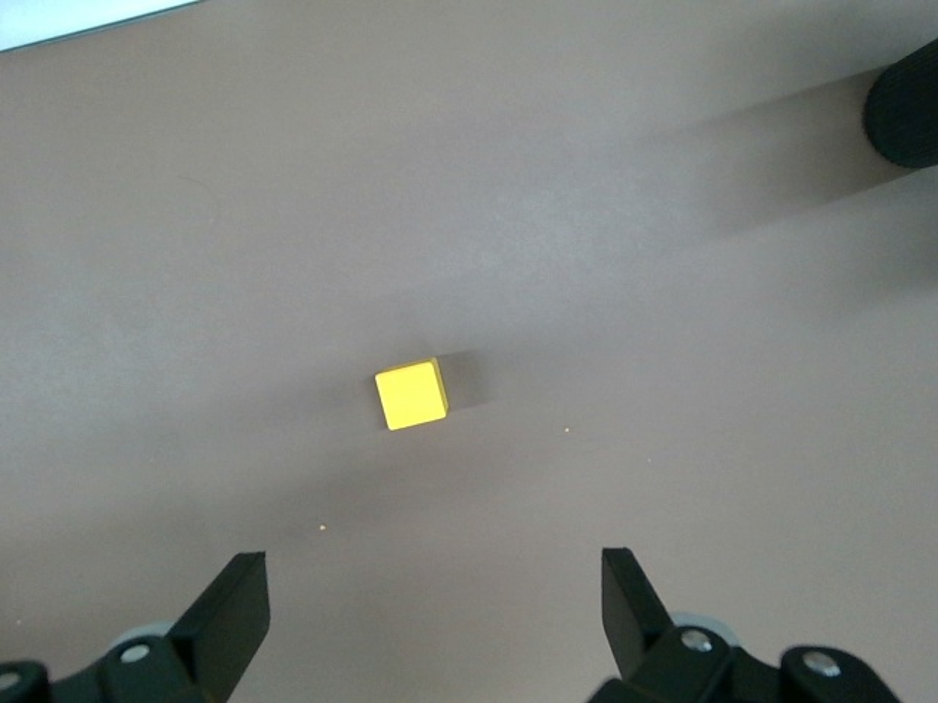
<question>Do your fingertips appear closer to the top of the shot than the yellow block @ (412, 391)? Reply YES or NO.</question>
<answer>NO</answer>
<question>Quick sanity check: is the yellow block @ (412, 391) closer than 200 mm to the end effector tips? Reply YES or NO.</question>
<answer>NO</answer>
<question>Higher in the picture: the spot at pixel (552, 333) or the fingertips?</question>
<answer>the spot at pixel (552, 333)</answer>
